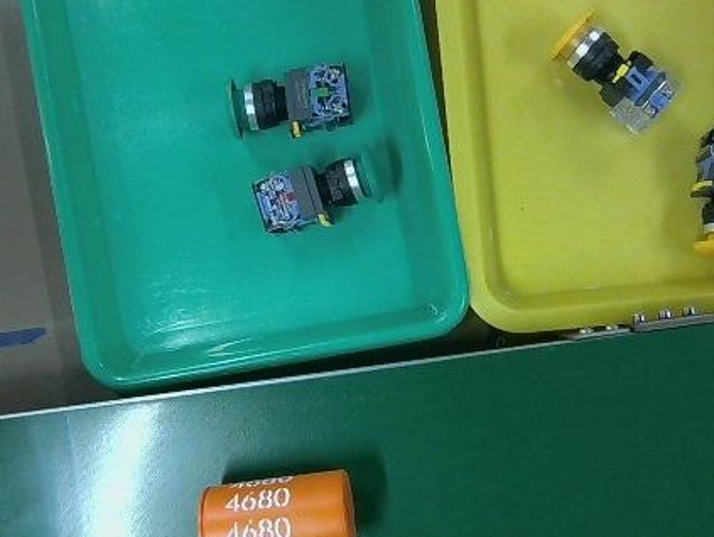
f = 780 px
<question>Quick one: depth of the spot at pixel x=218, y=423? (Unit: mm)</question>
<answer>456</answer>
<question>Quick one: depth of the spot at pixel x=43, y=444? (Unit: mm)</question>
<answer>461</answer>
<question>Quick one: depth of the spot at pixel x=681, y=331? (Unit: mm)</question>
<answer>440</answer>
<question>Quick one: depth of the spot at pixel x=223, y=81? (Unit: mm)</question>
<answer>535</answer>
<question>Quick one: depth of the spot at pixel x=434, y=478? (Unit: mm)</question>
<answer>446</answer>
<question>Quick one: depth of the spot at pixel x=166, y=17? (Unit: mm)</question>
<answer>539</answer>
